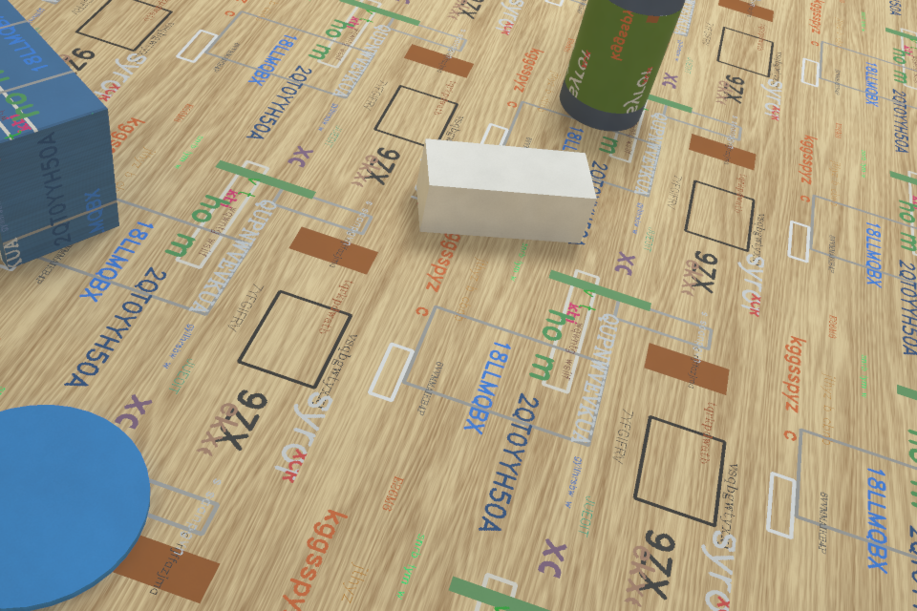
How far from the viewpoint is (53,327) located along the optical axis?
1.602 feet

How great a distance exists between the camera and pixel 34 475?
430 mm

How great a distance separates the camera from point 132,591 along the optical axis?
0.408m

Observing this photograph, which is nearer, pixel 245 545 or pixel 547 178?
pixel 245 545

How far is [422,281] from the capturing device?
1.812ft

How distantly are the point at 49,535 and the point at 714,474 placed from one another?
30.7cm

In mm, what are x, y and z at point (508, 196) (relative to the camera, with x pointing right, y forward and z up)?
(28, 562, 61)

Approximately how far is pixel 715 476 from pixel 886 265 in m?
0.223

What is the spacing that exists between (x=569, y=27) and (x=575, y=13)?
0.021 metres

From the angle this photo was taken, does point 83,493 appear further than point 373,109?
No

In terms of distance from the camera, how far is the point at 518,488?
474 mm

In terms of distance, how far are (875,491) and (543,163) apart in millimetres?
250

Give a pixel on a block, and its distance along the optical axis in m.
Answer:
(503,191), 0.559 m

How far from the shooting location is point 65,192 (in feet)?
1.634

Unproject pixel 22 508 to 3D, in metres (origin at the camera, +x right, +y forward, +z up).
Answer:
(-0.182, 0.419, -0.085)

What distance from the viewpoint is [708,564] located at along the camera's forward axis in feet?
1.523

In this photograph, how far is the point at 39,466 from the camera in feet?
1.422

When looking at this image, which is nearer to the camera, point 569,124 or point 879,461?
point 879,461
